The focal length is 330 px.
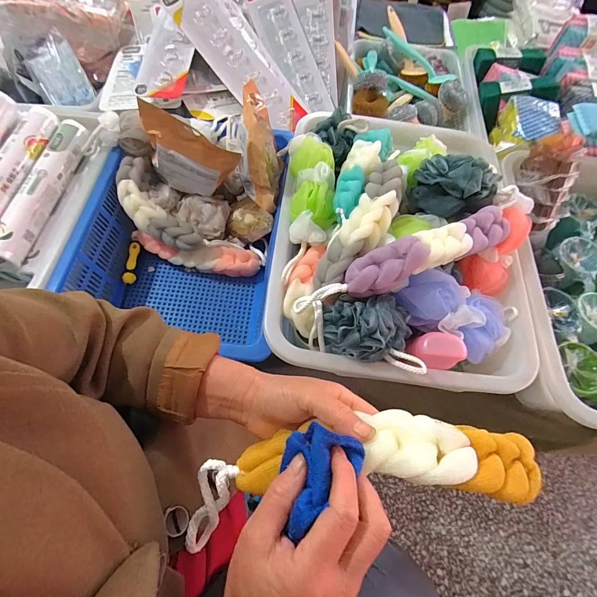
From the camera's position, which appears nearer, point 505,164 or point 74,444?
point 74,444

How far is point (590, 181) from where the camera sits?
0.725 metres

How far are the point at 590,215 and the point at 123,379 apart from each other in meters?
0.913

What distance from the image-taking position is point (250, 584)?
0.209 m

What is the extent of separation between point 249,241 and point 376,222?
11.72 inches

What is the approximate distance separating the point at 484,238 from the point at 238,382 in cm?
40.1

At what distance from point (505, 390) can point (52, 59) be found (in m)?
1.133

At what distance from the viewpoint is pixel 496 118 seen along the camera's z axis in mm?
808

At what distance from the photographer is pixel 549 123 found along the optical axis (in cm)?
74.4

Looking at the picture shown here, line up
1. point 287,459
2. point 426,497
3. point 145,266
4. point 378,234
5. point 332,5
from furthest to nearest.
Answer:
point 426,497 > point 332,5 > point 145,266 > point 378,234 > point 287,459

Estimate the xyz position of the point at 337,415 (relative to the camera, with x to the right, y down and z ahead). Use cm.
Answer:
(3.1, 9.4, 26.9)

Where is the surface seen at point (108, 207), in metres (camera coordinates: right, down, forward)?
(-0.356, -0.171, 0.612)

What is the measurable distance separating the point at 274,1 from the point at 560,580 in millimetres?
1679

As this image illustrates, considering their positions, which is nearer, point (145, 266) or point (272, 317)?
point (272, 317)

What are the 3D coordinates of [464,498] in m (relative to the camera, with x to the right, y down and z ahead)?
(0.474, 0.572, 0.967)

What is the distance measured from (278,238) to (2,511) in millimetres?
449

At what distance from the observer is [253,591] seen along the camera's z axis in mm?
207

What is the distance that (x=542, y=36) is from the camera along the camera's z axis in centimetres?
96.9

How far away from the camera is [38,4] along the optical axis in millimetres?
714

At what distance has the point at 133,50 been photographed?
2.567 ft

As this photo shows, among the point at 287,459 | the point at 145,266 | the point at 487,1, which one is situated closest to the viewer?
the point at 287,459

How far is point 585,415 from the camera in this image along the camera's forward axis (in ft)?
1.545
